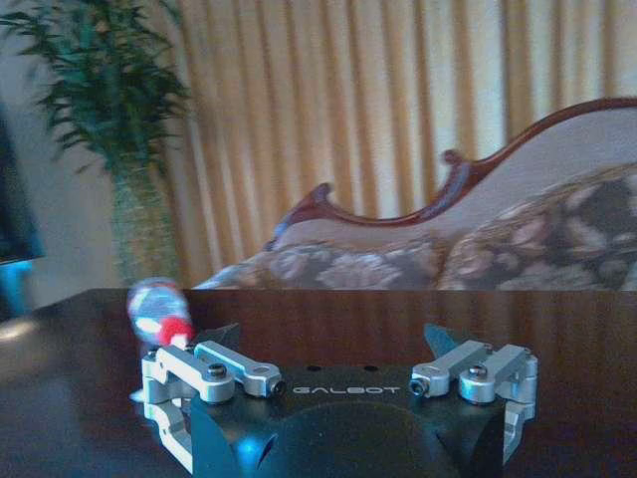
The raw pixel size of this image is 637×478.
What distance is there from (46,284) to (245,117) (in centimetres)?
161.9

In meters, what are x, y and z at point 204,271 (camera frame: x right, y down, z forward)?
(-0.791, 0.213, 2.804)

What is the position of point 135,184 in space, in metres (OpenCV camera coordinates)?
(-0.933, -0.298, 2.023)

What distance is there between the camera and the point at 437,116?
2.03 metres

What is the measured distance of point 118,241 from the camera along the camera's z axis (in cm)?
206.3

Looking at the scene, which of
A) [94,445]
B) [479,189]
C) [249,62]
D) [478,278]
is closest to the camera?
[94,445]

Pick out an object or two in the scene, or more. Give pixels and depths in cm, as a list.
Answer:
- bottle [160, 312]: 44.7 cm
- tabletop [348, 319]: 47.2 cm

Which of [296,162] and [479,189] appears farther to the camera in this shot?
[296,162]

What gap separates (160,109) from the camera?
2068 millimetres

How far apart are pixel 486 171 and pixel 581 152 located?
319mm

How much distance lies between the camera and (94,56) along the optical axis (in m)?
1.78

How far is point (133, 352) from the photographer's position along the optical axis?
1.516 feet

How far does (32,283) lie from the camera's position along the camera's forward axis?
2323 millimetres

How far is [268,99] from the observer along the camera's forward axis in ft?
7.70

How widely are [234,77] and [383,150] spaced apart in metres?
1.04

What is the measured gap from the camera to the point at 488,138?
1944mm

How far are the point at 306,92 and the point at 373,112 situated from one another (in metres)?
0.42
